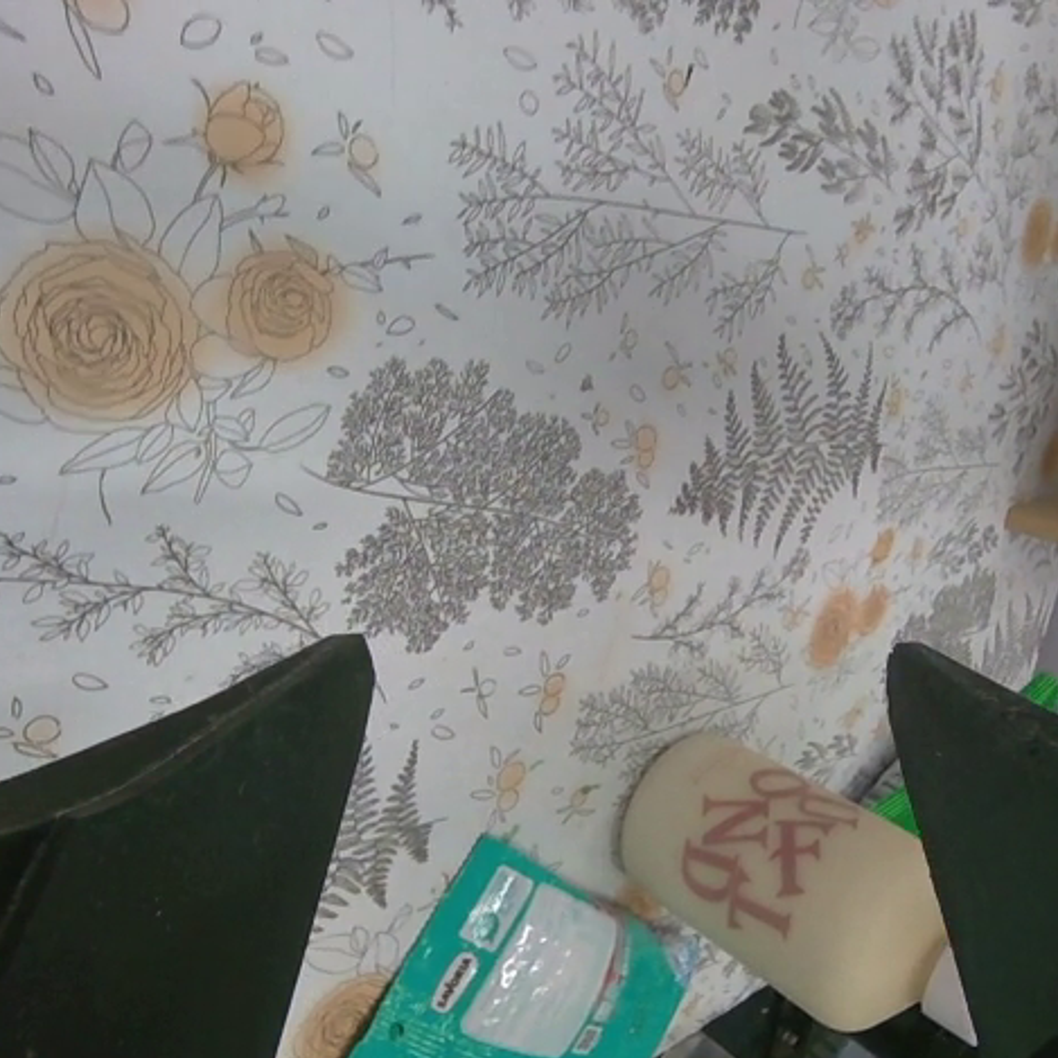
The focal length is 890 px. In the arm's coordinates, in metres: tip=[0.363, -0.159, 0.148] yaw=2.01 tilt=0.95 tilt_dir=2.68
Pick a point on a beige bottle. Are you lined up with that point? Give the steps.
Beige bottle: pixel (774, 867)
Spot straight below the gripper: (273, 506)
Offset right in the image ≈ 0.136 m
Offset up in the image ≈ -0.155 m
Image right, in the arm's axes = (cos(yaw), sin(yaw)) = (cos(2.01), sin(2.01)) = (-0.425, 0.905)
Image up, in the arm's axes = (-sin(yaw), cos(yaw)) = (-0.905, -0.425)
Move = offset right × image right + offset up × image up = 0.136 × (-0.425, 0.905) + (-0.155) × (-0.905, -0.425) = (0.082, 0.189) m
Goal = tip + move = (0.363, -0.159) + (0.082, 0.189) = (0.445, 0.030) m
Length of the move = √(0.082² + 0.189²) = 0.206 m
Lined up (within 0.02 m)? 0.206 ≥ 0.02, so no
